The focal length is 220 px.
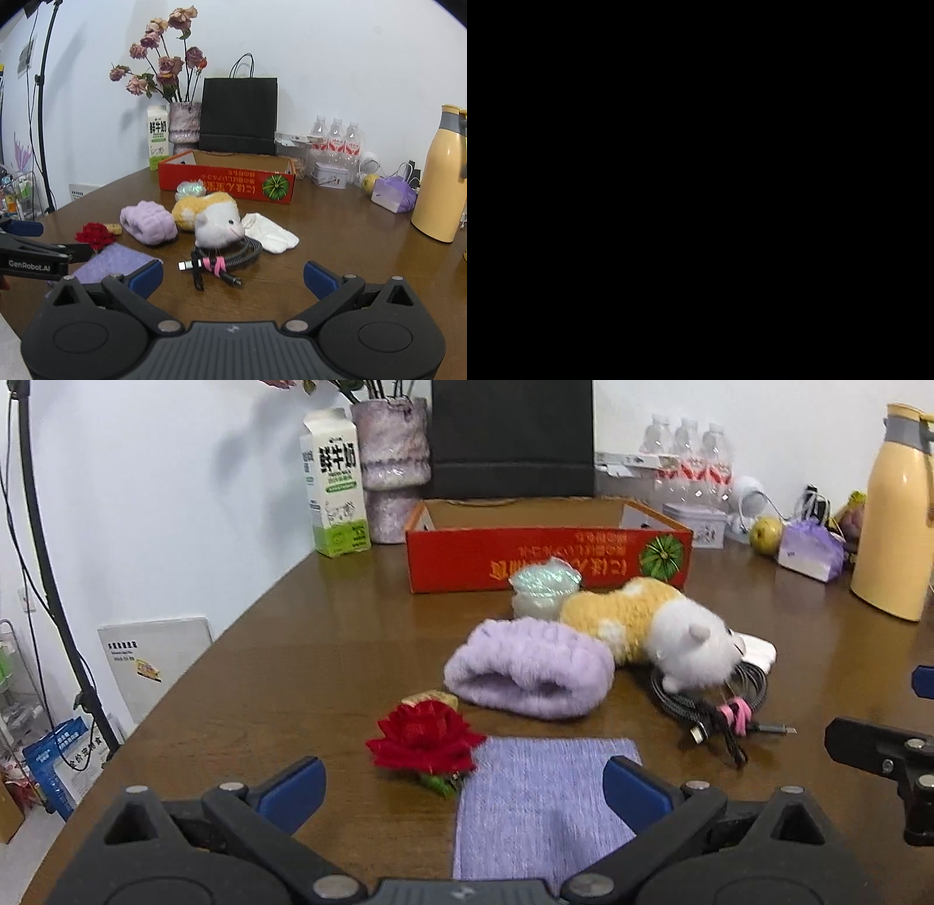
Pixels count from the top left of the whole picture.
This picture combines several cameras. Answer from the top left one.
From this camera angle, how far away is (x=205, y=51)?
2.227 ft

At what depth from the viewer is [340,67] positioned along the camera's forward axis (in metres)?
0.593

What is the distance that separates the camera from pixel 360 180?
69.0 centimetres

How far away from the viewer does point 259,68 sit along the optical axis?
2.195 feet

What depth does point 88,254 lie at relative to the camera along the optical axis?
0.569ft

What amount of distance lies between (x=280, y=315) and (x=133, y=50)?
33.35 inches

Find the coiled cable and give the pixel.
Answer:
[221,260]

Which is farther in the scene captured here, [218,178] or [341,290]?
[218,178]

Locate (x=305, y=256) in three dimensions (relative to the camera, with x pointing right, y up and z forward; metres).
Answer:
(0.104, -0.066, 0.300)

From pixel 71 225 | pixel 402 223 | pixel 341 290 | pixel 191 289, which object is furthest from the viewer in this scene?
pixel 402 223

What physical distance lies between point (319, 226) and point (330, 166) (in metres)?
0.340

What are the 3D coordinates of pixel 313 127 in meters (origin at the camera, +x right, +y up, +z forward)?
(0.288, 0.303, 0.712)

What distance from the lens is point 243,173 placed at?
0.471 metres

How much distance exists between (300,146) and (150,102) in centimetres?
66.0

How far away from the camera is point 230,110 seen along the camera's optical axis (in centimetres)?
65.6

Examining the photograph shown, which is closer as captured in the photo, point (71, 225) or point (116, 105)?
point (71, 225)

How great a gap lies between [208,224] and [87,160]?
1.130 metres

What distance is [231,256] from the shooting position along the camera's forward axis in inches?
10.21
